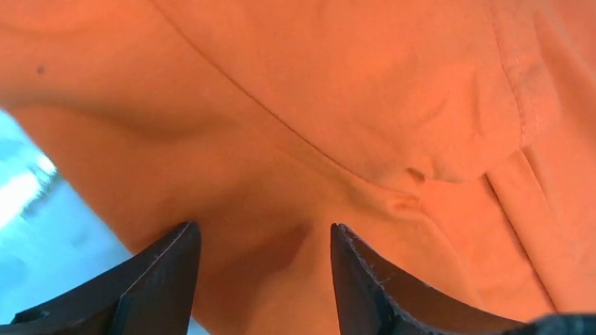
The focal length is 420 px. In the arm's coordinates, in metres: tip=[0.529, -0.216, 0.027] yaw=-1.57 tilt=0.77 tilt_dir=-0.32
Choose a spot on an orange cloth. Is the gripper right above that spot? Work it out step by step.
Orange cloth: at (269, 73)
Going straight down, the gripper lands at: (257, 223)
Offset right in the picture ~ 0.005 m
Offset up in the picture ~ 0.056 m
Picture right, in the arm's axes = (cos(yaw), sin(yaw)) = (cos(-1.57), sin(-1.57)) = (0.001, -1.000)
Picture up, in the arm's axes = (-sin(yaw), cos(yaw)) = (1.000, 0.001)
Move = offset right * picture right + offset up * picture up = 0.005 * (0.001, -1.000) + 0.056 * (1.000, 0.001) = (0.056, -0.005) m
New position = tip + move = (0.529, -0.216) + (0.056, -0.005) = (0.585, -0.221) m
Length of the move = sqrt(0.056**2 + (-0.005)**2) = 0.056 m
Lined up (within 0.02 m)? 0.056 >= 0.02, so no
